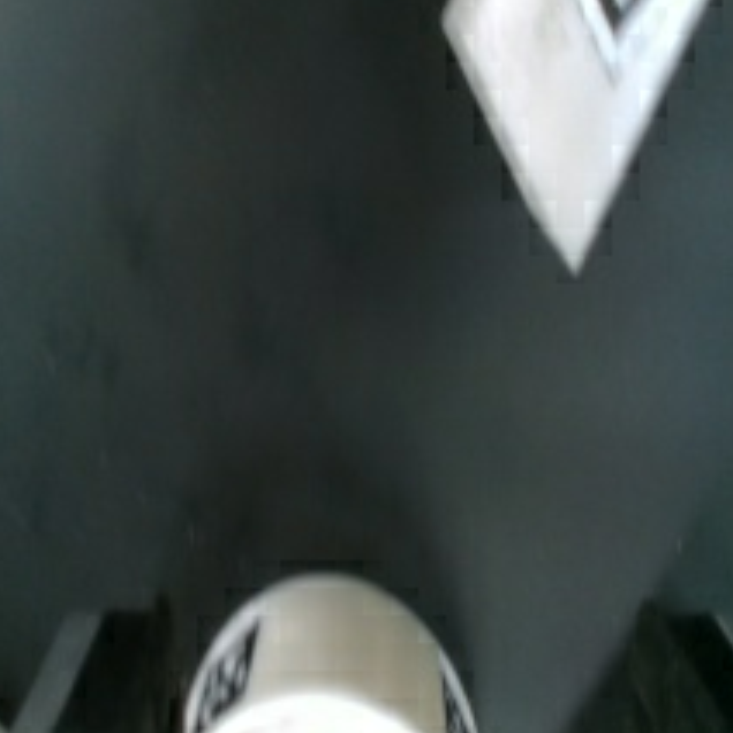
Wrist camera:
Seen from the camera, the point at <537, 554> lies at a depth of 16.3 centimetres.
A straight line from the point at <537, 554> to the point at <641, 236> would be 5.9 centimetres long.
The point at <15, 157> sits 14.4 centimetres from the camera.
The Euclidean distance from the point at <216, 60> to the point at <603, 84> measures 9.0 centimetres.
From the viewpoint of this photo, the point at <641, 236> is 14.3 centimetres away.
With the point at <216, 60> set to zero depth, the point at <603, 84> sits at -3.6 centimetres.
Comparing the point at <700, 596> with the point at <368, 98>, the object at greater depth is the point at <700, 596>.
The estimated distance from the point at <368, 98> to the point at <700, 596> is 12.9 centimetres.
